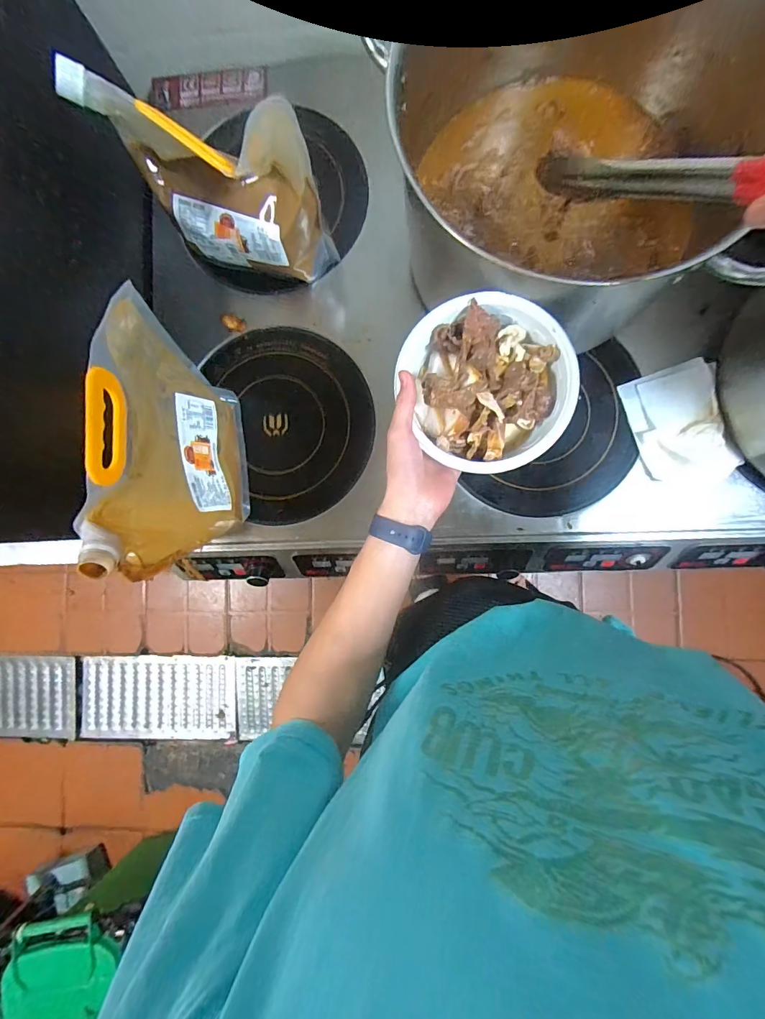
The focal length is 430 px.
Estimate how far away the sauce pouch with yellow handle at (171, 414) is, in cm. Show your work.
Opposite edges: (128, 281), (107, 575)
Actual size ≈ 33.3 cm
Apparent size = √((128 - 107)² + (575 - 281)²) = 295 px
Depth = focal length × actual size / apparent size = 430 × 33.3 / 295 = 48.5 cm
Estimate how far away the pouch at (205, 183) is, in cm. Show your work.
Opposite edges: (55, 55), (338, 260)
Actual size ≈ 41.8 cm
Apparent size = √((338 - 55)² + (260 - 55)²) = 349 px
Depth = focal length × actual size / apparent size = 430 × 41.8 / 349 = 51.5 cm
